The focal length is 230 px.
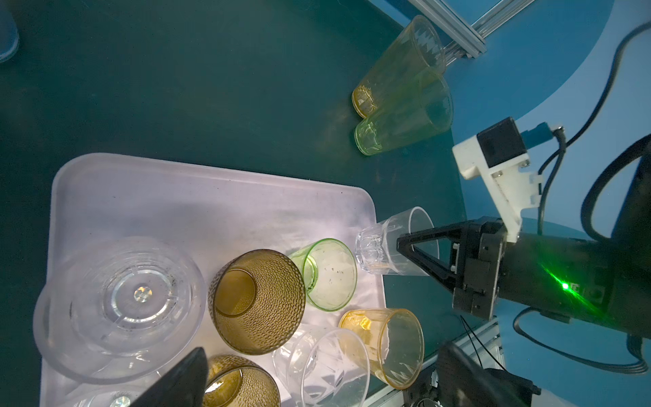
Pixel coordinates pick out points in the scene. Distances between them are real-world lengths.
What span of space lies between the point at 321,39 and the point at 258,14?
11.4 centimetres

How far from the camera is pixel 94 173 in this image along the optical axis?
0.673 ft

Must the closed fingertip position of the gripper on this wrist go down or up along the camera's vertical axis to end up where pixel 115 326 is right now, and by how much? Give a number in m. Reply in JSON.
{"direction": "down", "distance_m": 0.032}

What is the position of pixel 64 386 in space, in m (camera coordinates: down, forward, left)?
(0.118, 0.178, 0.203)

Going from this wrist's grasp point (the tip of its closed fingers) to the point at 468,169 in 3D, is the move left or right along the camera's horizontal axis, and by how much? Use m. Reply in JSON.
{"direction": "right", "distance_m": 0.131}

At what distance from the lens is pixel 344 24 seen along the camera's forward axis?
43.8cm

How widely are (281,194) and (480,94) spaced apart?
664mm

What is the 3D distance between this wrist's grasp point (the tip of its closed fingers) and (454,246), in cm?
18.1

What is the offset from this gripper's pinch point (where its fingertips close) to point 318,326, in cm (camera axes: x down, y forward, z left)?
(7.9, 21.8, 0.3)

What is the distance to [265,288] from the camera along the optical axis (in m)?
0.252

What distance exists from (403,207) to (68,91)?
47.5 cm

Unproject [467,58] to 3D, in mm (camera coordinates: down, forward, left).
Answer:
(-451, 663, -425)

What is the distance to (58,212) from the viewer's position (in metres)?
0.187

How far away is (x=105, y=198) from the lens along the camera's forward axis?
206 mm

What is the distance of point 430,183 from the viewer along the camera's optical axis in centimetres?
53.2

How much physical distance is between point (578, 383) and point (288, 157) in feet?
2.473

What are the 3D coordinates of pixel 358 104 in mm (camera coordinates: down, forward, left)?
(-201, 412, -68)

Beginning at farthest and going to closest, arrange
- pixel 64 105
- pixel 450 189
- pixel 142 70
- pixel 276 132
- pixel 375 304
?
1. pixel 450 189
2. pixel 375 304
3. pixel 276 132
4. pixel 142 70
5. pixel 64 105

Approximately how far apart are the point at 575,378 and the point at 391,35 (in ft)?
2.699

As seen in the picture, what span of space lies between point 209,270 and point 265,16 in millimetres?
346

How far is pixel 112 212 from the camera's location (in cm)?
20.8

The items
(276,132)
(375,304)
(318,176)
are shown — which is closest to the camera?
(276,132)

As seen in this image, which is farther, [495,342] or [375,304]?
[495,342]

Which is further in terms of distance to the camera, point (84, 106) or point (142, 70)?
point (142, 70)

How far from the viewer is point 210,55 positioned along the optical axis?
0.923 ft

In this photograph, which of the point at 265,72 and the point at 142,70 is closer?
the point at 142,70

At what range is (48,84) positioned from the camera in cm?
19.8
